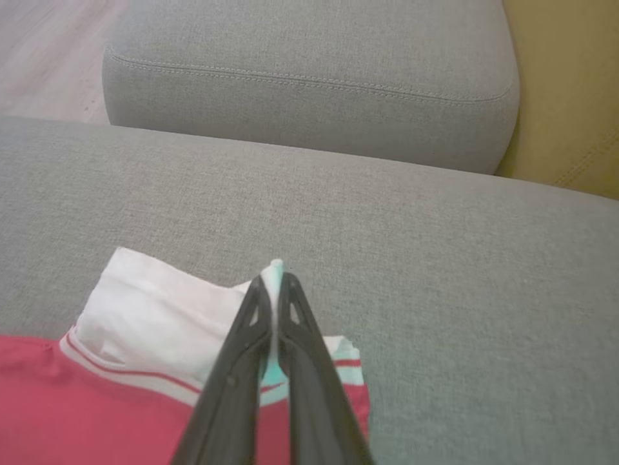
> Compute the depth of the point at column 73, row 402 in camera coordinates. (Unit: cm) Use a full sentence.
The point at column 73, row 402 is at a depth of 14.4 centimetres.
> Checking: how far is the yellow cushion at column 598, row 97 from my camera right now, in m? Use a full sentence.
The camera is separated from the yellow cushion at column 598, row 97 by 0.353 metres.
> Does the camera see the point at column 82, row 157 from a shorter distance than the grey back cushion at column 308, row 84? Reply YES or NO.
YES.
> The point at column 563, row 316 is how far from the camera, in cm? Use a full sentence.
The z-distance from the camera to the point at column 563, row 316 is 20.9 centimetres.
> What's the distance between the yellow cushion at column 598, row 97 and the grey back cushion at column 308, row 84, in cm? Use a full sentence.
Going straight from the yellow cushion at column 598, row 97 to the grey back cushion at column 308, row 84 covers 29.9 centimetres.
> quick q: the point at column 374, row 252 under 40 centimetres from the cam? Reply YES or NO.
YES.
